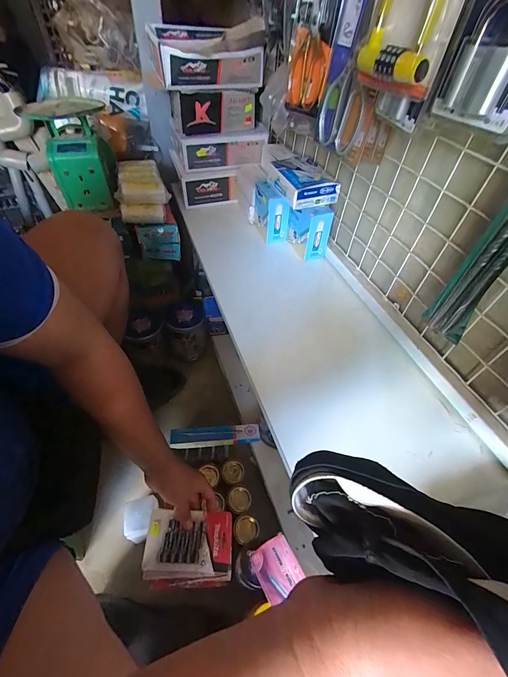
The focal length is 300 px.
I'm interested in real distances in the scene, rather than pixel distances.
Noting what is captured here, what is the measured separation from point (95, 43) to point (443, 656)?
1435 mm

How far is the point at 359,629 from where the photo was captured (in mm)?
132

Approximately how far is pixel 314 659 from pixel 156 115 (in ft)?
3.392

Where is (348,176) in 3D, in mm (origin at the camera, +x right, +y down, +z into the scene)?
(195, -335, 628)

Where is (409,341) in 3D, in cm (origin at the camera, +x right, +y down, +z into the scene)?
(27.0, 0.5, 52.8)

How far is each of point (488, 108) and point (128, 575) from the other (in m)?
0.838

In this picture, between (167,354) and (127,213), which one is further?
(167,354)

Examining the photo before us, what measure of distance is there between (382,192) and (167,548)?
72.2 cm

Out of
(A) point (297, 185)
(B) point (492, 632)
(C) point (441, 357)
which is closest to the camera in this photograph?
(B) point (492, 632)

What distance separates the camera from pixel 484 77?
0.255 metres

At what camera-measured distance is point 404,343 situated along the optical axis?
0.536 m

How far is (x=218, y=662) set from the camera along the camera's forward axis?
14.8cm

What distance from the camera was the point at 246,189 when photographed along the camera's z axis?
0.779 m

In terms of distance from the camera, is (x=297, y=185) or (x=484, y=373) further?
(x=297, y=185)

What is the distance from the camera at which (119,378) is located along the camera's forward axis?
403 millimetres

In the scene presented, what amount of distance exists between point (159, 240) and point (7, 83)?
18.93 inches

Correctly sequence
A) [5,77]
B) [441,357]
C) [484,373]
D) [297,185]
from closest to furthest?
[484,373]
[441,357]
[297,185]
[5,77]

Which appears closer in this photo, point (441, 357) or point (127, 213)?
point (441, 357)

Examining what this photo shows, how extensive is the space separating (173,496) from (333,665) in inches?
17.04

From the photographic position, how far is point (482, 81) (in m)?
0.256

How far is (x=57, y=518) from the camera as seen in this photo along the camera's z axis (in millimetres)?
361

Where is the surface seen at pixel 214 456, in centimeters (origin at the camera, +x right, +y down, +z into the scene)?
(-9.2, 27.5, 71.1)

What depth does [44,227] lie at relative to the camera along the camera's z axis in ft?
1.491
